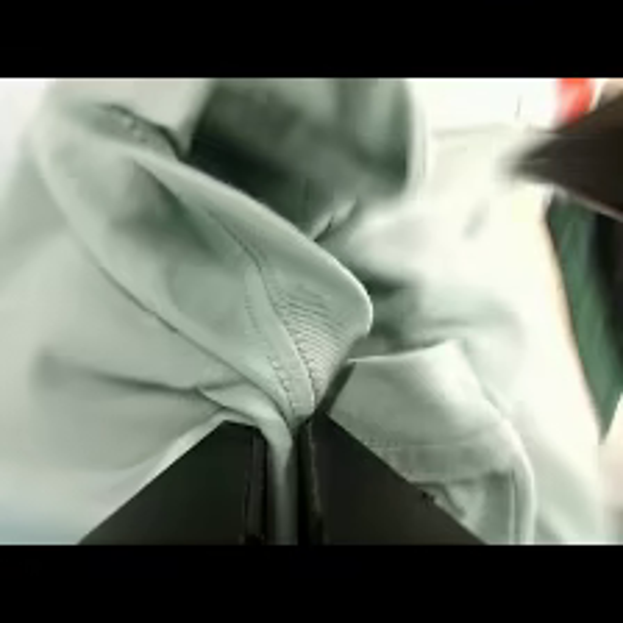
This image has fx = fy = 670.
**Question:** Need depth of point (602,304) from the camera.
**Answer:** 107.8 centimetres

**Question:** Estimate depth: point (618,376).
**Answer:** 107.3 centimetres

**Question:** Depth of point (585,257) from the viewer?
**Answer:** 104.4 centimetres

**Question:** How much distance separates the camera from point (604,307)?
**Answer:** 108.3 centimetres

